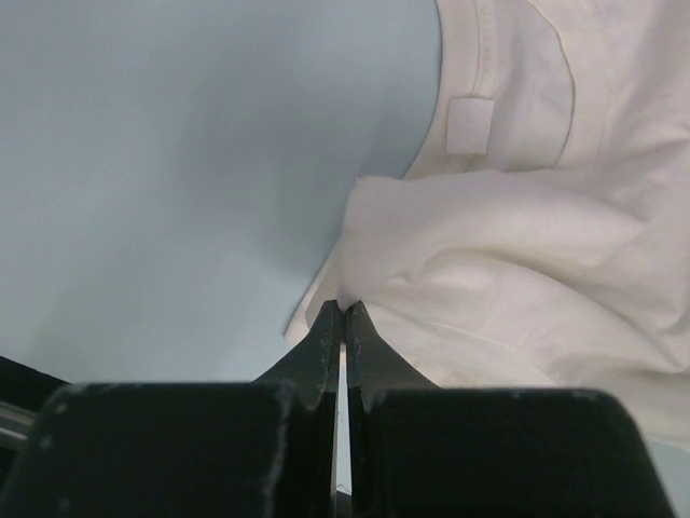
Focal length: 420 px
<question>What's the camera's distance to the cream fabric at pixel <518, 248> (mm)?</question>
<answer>Close to 224 millimeters.</answer>
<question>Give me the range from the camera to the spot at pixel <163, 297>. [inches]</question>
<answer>9.1 inches from the camera.</answer>
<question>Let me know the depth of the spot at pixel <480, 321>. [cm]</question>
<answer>Somewhere near 24.0 centimeters.</answer>
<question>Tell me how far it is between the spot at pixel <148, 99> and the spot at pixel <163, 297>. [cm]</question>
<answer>Somewhere around 10.3 centimeters.</answer>
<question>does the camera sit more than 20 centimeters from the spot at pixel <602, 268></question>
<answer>Yes.</answer>
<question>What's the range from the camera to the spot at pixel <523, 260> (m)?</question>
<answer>The camera is 0.233 meters from the spot at pixel <523, 260>.</answer>
